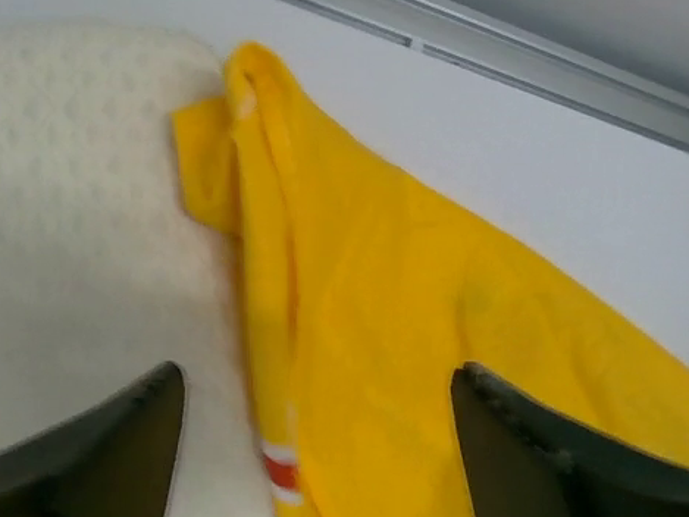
| distant one of the point at <607, 422>, the point at <586, 28> | the point at <586, 28> |
| the point at <437, 21> compared to the point at <322, 434>, nearer | the point at <322, 434> |
| distance camera to the point at <72, 118> | 27 centimetres |
| the point at <589, 137> distance from viewpoint | 44 centimetres |
